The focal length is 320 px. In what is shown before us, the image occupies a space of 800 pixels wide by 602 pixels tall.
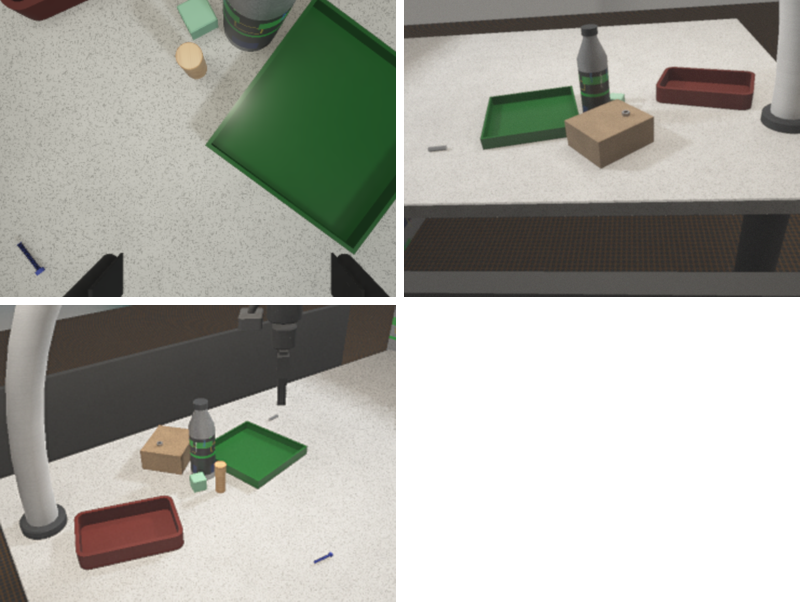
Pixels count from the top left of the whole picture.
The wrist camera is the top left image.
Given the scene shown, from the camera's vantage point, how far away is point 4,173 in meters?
0.368

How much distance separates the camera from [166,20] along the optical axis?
338 millimetres

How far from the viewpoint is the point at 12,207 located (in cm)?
37.1

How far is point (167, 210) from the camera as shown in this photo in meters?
0.357

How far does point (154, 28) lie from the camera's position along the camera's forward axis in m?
0.340

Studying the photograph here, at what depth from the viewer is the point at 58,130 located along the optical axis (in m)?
0.359

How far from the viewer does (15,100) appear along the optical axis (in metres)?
0.360

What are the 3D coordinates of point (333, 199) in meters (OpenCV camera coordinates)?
(0.143, 0.054, 0.337)

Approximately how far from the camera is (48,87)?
0.356 metres

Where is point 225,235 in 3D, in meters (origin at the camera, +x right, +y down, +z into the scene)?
(0.030, 0.093, 0.354)

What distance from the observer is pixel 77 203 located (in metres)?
0.364
